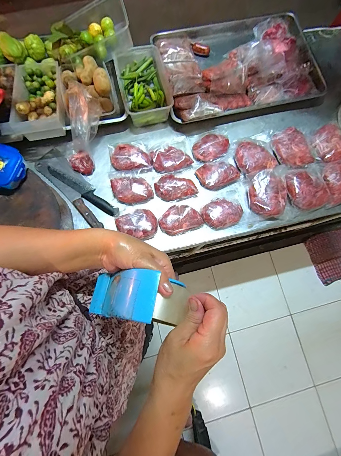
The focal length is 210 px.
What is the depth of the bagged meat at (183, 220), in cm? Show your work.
Edge pixels: (158, 221), (203, 221)
Actual size ≈ 14.4 cm
Size in pixels = 203 - 158 = 45 px
Distance from the camera = focal length × actual size / size in pixels = 210 × 14.4 / 45 = 67.2 cm
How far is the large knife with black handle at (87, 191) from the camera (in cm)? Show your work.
Edge pixels: (49, 165), (116, 215)
Actual size ≈ 26.9 cm
Size in pixels = √((116 - 49)² + (215 - 165)²) = 84 px
Distance from the camera = focal length × actual size / size in pixels = 210 × 26.9 / 84 = 67.2 cm
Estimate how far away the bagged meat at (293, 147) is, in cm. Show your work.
Edge pixels: (283, 130), (301, 167)
Actual size ≈ 14.0 cm
Size in pixels = √((301 - 283)² + (167 - 130)²) = 41 px
Distance from the camera = focal length × actual size / size in pixels = 210 × 14.0 / 41 = 71.7 cm
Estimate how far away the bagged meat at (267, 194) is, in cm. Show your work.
Edge pixels: (267, 169), (267, 219)
Actual size ≈ 16.2 cm
Size in pixels = 219 - 169 = 50 px
Distance from the camera = focal length × actual size / size in pixels = 210 × 16.2 / 50 = 68.0 cm
